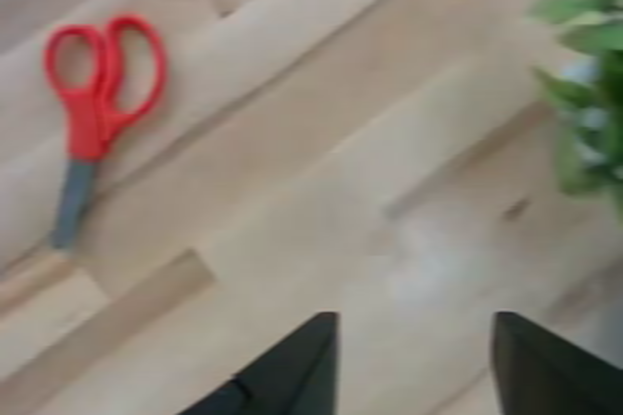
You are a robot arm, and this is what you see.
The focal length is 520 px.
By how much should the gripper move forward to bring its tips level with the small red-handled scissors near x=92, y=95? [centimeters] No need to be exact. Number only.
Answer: 18
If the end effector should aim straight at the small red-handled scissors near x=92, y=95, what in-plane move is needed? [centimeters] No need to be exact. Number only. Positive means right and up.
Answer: [-15, +4]
